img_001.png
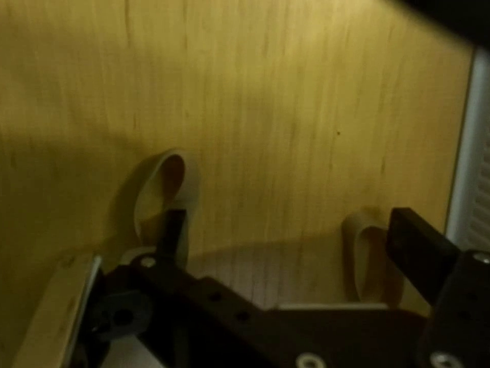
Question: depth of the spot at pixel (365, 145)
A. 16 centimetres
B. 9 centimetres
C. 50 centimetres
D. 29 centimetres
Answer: A.

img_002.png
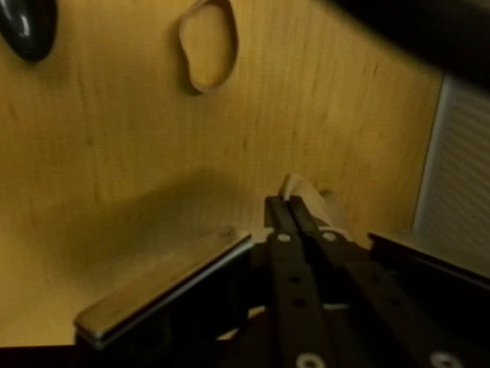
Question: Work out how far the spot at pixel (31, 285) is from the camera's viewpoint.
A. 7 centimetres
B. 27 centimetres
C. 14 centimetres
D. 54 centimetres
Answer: B.

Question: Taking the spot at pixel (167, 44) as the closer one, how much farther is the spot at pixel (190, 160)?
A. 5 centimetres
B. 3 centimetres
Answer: B.

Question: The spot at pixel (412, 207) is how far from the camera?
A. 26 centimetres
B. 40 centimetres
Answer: A.

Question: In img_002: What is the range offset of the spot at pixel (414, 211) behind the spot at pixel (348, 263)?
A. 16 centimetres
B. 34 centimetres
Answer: A.

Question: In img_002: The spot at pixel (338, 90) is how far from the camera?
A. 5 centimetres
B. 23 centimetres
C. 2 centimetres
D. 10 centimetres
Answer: B.

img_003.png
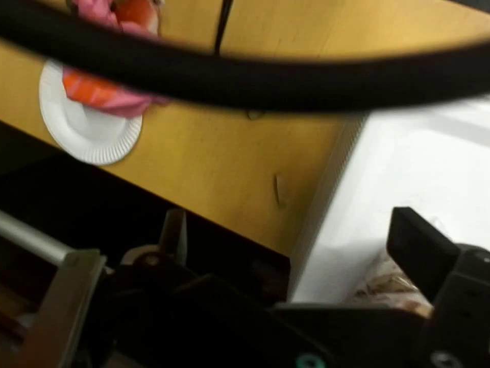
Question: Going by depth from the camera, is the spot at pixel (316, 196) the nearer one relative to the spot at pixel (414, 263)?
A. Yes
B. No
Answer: B.

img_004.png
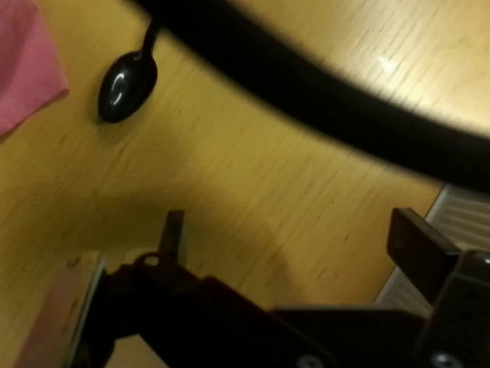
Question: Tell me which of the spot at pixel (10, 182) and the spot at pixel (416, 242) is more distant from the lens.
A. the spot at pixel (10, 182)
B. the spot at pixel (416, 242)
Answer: A.

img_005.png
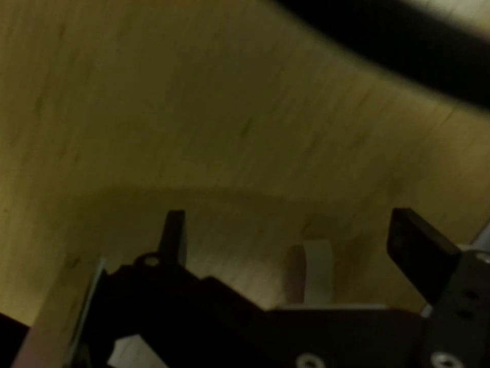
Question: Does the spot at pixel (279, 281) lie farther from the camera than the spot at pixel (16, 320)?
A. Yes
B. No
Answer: B.

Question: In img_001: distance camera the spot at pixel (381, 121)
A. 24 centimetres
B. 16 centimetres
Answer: B.

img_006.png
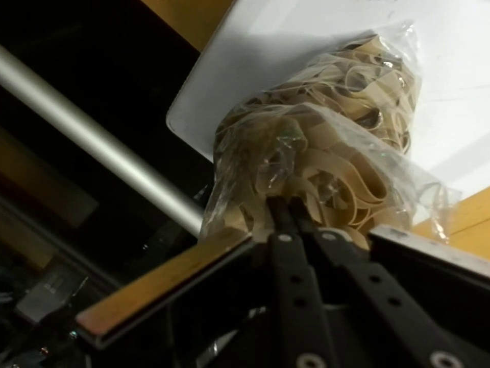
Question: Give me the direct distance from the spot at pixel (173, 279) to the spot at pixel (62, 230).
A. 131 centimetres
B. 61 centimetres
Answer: B.

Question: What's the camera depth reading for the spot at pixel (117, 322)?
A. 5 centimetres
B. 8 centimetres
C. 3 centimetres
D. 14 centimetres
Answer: B.

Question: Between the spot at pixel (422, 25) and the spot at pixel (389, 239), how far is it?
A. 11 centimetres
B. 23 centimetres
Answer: B.

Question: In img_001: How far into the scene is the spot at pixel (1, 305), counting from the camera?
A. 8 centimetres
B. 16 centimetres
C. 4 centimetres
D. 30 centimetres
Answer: B.

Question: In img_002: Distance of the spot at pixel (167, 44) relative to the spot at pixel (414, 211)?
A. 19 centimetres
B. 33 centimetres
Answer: A.

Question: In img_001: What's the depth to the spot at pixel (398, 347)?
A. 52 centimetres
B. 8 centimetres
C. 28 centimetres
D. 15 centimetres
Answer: B.

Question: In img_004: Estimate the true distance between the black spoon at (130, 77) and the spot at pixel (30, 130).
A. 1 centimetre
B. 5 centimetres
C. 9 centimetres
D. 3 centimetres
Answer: C.

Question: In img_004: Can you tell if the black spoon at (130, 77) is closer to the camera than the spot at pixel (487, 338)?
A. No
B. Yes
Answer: A.

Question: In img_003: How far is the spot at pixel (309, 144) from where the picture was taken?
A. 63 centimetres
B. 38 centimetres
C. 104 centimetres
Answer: A.

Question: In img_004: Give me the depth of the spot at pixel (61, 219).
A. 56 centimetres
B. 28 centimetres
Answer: B.

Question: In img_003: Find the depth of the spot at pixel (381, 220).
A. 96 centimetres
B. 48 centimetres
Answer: B.

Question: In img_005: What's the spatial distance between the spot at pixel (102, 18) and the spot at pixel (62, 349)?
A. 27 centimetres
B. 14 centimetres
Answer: B.

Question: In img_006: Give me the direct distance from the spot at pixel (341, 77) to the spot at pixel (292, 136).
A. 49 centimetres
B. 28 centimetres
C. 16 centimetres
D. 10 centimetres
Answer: D.

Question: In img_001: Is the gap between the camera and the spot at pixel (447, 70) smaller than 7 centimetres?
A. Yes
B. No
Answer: B.

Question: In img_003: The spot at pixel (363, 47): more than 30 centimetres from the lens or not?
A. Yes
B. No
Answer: A.

